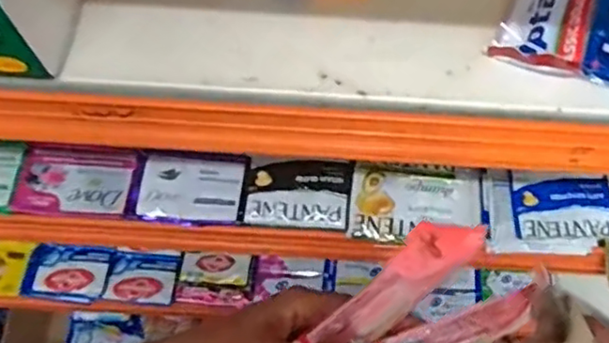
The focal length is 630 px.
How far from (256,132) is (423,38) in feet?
0.38

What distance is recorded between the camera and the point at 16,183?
1.877 ft

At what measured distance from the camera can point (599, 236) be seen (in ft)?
1.70

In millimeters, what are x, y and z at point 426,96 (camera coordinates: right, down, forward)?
(72, -44, 364)

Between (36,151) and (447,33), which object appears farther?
(36,151)

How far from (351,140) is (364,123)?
1.5cm

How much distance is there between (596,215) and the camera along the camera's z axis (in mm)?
523

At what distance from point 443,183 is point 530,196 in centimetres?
7.6

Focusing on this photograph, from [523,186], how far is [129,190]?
34.4 centimetres

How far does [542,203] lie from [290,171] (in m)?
0.22

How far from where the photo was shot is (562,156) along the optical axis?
0.37 meters

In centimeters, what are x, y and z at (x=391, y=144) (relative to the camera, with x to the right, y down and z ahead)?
(5.3, -1.6, 37.6)

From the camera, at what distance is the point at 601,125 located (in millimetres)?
354

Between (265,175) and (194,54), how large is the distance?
0.18 m

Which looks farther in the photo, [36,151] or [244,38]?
[36,151]

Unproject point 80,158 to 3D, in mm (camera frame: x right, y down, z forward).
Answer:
(-198, -12, 582)

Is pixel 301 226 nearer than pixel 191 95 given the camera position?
No

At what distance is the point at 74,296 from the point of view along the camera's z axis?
2.741 ft

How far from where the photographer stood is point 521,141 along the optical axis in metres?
0.36

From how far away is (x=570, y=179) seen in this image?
53.9 cm

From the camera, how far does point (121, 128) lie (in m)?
0.39
